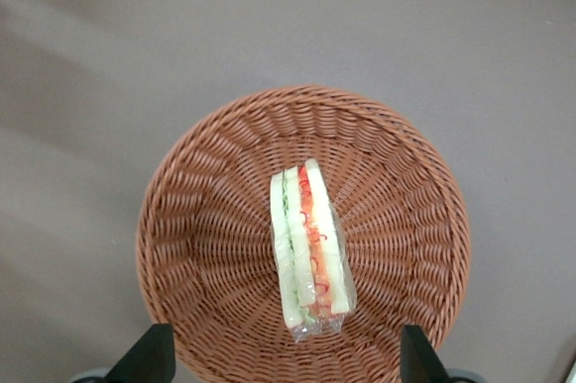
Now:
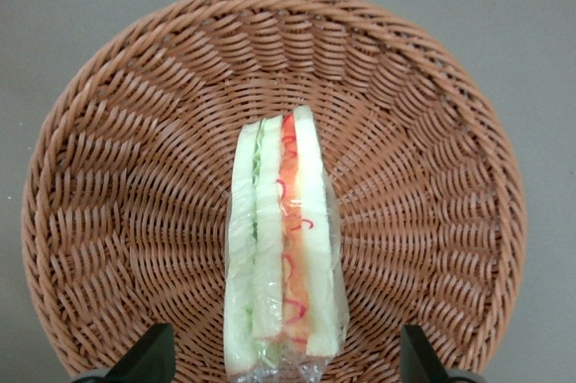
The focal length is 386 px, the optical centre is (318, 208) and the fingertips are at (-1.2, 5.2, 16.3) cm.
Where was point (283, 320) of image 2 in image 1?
[316, 293]
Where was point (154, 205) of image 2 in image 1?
[215, 236]
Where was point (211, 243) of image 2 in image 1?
[257, 258]
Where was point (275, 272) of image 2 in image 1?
[308, 267]
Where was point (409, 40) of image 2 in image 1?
[376, 111]
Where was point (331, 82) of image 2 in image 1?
[328, 138]
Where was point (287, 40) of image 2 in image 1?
[295, 117]
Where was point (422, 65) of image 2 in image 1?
[386, 127]
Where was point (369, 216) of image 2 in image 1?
[364, 227]
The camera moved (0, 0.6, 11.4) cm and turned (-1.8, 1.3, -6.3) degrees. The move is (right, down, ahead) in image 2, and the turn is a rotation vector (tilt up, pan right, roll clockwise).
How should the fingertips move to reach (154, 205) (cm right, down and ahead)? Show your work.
Same point in image 1: (215, 236)
Lens distortion: small
Without the rotation = (215, 236) rotated by (1.8, -1.3, 6.3) degrees = (204, 212)
Parallax in x = 204 - 154 = 50 px
Pixels from centre = 204 - 318 = -114 px
Depth = (focal length * move right - pixels from centre * move ahead) / parallax = (386 * 0 - (-114) * 11.4) / 50 = (0 - (-1299.6)) / 50 = 1299.6 / 50 = 26.0 cm
Right of the camera ≈ -11.2 cm
Down from the camera ≈ -0.2 cm
From the fingertips = (right, down, depth) - fingertips = (-11.2, -0.2, 26.0) - (-1.2, 5.2, 16.3) = (-10.0, -5.4, 9.7) cm
Would the fingertips close on that exact spot? no
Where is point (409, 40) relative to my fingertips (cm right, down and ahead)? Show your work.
Same point in image 1: (376, 111)
Lens distortion: small
Without the rotation = (376, 111) rotated by (1.8, -1.3, 6.3) degrees = (379, 105)
Parallax in y = 105 - 40 = 65 px
Pixels from centre = 105 - 208 = -103 px
Depth = (focal length * move down - pixels from centre * move ahead) / parallax = (386 * 0.6 - (-103) * 11.4) / 65 = (231.6 - (-1174.2)) / 65 = 1405.8 / 65 = 21.6 cm
Right of the camera = (x - centre x) * depth / focal length = (409 - 318) * 21.6 / 386 = 5.1 cm
Down from the camera = (y - centre y) * depth / focal length = (40 - 208) * 21.6 / 386 = -9.4 cm
From the fingertips = (right, down, depth) - fingertips = (5.1, -9.4, 21.6) - (-1.2, 5.2, 16.3) = (6.3, -14.6, 5.3) cm
Would the fingertips close on that exact spot? no
